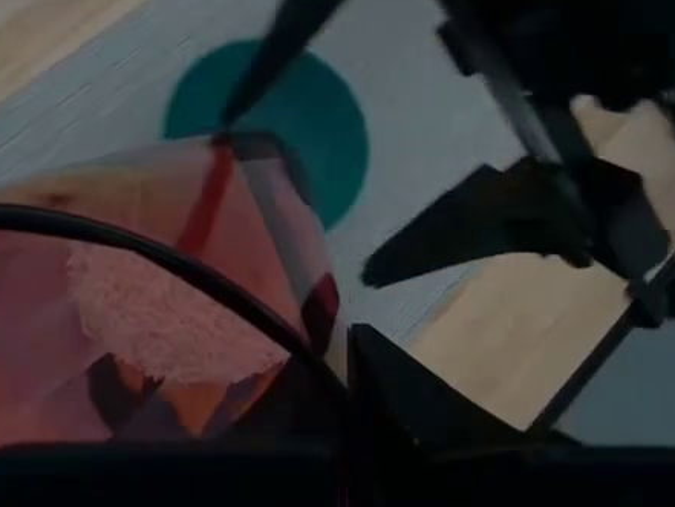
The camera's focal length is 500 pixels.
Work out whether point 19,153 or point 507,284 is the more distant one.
point 507,284
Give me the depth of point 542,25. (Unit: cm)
14.7
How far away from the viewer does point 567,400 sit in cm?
52.5
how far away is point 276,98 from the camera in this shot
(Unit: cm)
39.7
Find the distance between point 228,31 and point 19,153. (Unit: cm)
19.4
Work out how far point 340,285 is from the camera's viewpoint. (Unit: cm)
44.2
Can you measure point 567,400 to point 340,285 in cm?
27.8
